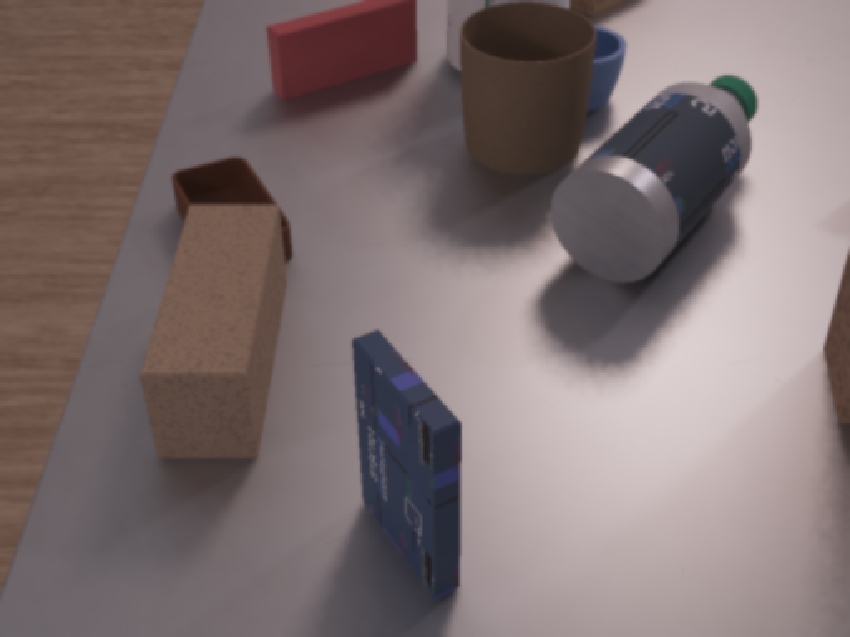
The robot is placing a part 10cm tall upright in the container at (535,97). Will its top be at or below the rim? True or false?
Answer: False
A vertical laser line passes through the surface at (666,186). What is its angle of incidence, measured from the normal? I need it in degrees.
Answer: 44
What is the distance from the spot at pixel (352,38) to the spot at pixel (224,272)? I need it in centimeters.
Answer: 26
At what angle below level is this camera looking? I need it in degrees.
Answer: 39
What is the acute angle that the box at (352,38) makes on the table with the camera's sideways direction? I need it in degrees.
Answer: 31
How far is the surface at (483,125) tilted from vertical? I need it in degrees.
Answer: 4
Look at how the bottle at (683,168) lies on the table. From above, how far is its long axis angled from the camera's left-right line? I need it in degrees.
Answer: 55
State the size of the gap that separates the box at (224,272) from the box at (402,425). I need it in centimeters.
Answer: 5
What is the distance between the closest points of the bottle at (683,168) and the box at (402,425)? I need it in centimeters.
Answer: 17
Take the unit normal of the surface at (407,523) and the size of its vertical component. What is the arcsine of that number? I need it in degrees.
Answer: 0
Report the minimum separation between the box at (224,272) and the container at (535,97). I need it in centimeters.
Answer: 14
